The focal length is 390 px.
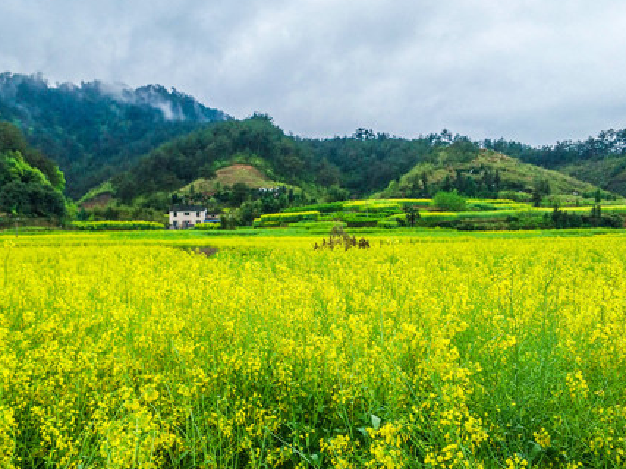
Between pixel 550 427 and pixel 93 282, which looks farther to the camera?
pixel 93 282

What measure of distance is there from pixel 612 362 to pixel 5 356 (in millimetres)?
5333

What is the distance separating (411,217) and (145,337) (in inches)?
1903

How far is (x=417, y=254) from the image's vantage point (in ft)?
44.3

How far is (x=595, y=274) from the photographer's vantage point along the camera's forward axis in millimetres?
10209

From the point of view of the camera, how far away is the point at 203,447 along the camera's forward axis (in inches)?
92.5

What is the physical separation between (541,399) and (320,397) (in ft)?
5.78

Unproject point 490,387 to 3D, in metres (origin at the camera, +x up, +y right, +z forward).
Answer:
(-1.31, 1.50, 3.48)

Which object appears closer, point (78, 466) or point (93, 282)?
point (78, 466)

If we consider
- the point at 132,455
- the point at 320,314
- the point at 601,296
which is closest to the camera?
the point at 132,455

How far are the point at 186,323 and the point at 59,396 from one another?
1401mm

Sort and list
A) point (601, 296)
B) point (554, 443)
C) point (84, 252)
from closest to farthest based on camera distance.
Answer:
point (554, 443)
point (601, 296)
point (84, 252)

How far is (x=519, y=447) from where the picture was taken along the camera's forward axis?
9.34ft

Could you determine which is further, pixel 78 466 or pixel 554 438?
pixel 554 438

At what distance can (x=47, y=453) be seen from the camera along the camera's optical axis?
276cm

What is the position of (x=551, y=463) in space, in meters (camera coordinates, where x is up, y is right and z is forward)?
(-1.65, 1.70, 2.96)

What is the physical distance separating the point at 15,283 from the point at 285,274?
4.25 meters

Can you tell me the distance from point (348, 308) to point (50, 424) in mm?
4252

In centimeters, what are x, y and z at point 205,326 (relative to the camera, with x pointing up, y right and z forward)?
(-102, -121, 427)

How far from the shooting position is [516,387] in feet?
10.8

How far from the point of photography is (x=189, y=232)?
40669 mm

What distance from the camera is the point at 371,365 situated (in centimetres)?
320

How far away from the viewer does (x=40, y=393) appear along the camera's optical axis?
3.03 metres
